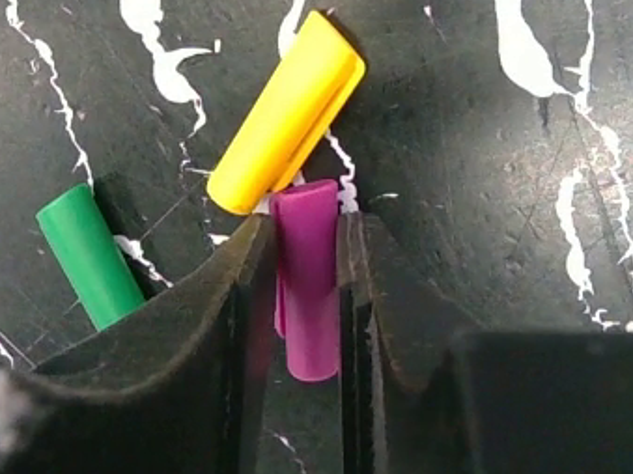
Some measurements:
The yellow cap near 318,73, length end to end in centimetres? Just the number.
4
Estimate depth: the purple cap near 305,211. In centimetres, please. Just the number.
14
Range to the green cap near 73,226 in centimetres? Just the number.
15
